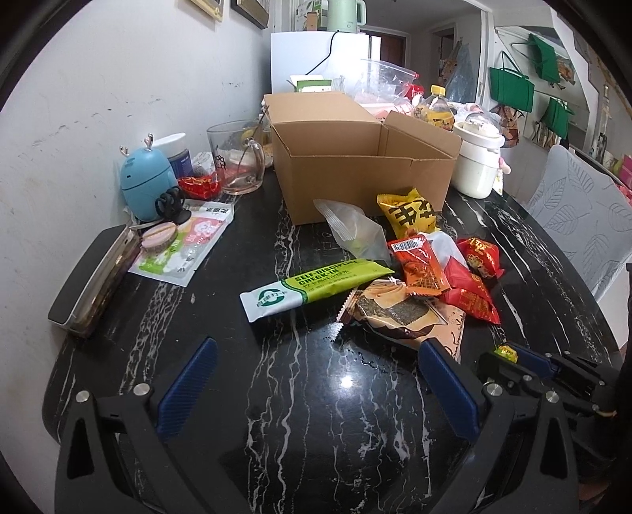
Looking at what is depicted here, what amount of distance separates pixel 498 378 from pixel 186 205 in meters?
0.43

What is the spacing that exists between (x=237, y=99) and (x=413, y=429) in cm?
100.1

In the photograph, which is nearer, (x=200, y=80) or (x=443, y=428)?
(x=443, y=428)

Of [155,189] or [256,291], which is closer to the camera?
[256,291]

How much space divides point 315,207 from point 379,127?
0.32m

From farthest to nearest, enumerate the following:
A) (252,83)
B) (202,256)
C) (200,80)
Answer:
1. (252,83)
2. (200,80)
3. (202,256)

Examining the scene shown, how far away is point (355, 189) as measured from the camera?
0.890ft

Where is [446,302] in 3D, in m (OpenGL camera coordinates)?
(0.108, -0.028, -0.176)

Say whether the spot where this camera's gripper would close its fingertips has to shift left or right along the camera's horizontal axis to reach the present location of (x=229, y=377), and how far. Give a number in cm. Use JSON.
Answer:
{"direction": "left", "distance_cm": 6.1}

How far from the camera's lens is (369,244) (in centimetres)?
23.1

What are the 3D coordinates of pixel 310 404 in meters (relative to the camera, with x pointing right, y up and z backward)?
(-0.003, -0.090, -0.143)

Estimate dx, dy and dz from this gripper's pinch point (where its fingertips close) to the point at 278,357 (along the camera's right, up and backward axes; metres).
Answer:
(-0.026, -0.031, -0.038)

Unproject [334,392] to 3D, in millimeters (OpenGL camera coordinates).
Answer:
(14, -85, -149)

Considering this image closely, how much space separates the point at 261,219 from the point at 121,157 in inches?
9.87

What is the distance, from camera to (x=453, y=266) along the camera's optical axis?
194mm

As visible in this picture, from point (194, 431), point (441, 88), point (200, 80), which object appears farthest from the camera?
point (200, 80)

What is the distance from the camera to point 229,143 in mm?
293

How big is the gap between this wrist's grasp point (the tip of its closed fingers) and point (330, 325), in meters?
0.06

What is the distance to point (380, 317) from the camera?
0.17 m

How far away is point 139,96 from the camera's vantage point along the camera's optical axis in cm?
24.8

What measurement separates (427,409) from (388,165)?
24.8cm

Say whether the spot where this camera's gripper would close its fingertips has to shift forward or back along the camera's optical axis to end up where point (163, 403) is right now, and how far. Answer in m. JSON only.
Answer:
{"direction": "back", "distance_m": 0.073}

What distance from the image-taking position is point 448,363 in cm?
8.1

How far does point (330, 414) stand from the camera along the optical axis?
13.8 cm

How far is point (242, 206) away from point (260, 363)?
0.24m

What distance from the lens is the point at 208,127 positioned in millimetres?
541

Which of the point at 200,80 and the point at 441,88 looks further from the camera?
the point at 200,80
